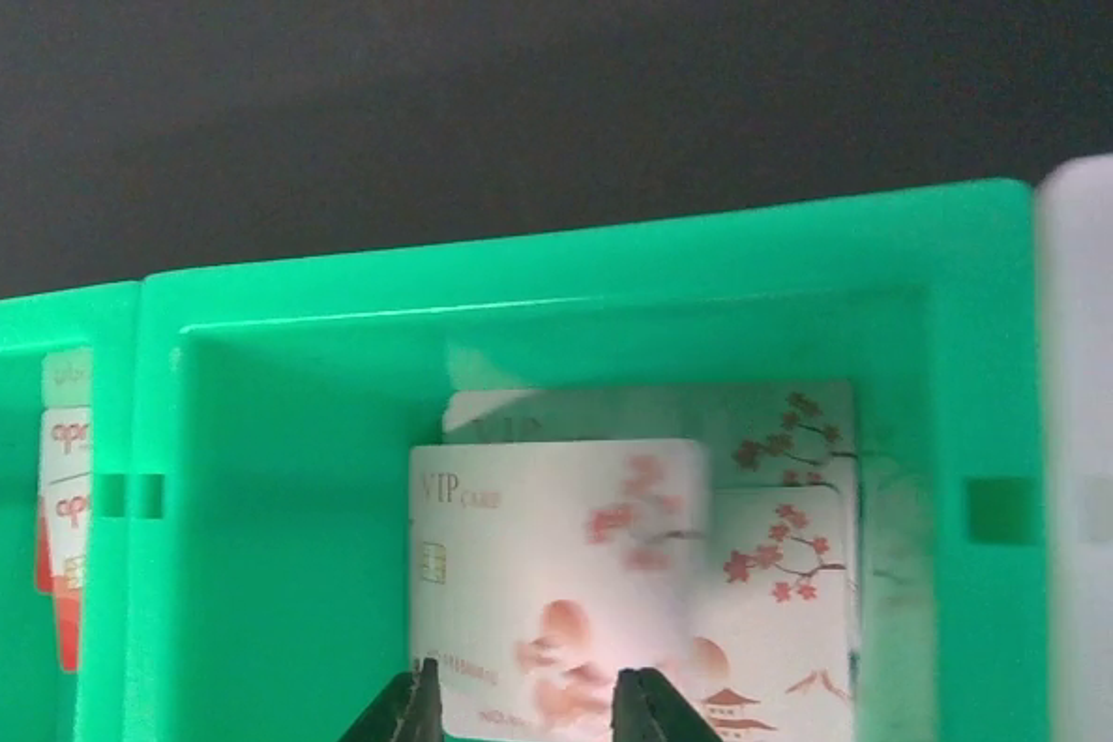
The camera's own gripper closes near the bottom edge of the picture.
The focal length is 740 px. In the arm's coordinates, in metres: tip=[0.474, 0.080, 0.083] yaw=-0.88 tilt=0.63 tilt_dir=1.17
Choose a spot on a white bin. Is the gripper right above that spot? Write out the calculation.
White bin: at (1076, 471)
Spot straight below the gripper: (619, 637)
Gap right in the picture ≈ 0.060 m
Gap up in the picture ≈ 0.028 m
Picture right, in the arm's axes = (cos(yaw), sin(yaw)) = (cos(-0.88), sin(-0.88)) = (0.637, -0.771)
Picture up, in the arm's axes = (-sin(yaw), cos(yaw)) = (0.771, 0.637)
Move = gap right × picture right + gap up × picture up = 0.060 × (0.637, -0.771) + 0.028 × (0.771, 0.637) = (0.060, -0.028) m
Target = tip + move = (0.474, 0.080) + (0.060, -0.028) = (0.534, 0.052) m
Distance to move = √(0.060² + (-0.028)²) = 0.066 m
Lined up (within 0.02 m)? 0.066 ≥ 0.02, so no
